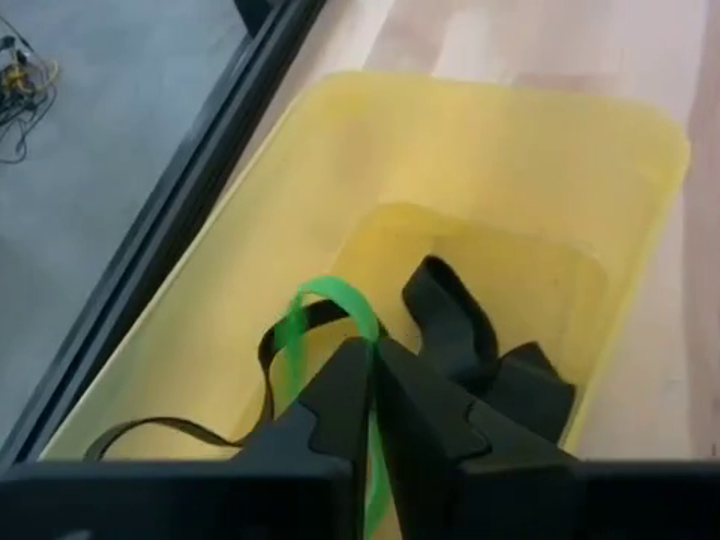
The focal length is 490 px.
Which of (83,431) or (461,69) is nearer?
(83,431)

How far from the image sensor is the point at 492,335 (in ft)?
0.543

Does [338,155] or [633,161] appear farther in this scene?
[338,155]

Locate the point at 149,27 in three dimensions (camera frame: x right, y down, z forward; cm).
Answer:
(-103.1, -118.3, 230.0)

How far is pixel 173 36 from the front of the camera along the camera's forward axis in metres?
2.188

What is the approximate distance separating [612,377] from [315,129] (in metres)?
0.139

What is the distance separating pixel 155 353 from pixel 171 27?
2.517 m

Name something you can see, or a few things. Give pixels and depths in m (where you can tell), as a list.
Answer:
- black bands [452,314]
- green rubber band [326,306]
- bin [593,195]: 0.155 m

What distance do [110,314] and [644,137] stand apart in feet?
0.732

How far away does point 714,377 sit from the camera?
15.8cm

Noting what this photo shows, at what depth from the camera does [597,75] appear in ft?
0.760

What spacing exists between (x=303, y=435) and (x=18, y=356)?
1.809 metres

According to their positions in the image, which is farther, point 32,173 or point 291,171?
point 32,173

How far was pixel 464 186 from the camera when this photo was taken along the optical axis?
19.0cm

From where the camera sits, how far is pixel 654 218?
0.143 metres

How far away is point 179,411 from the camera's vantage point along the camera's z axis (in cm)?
18.0

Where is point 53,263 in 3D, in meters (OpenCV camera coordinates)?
(-1.096, -0.024, 1.653)

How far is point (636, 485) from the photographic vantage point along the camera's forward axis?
36 mm
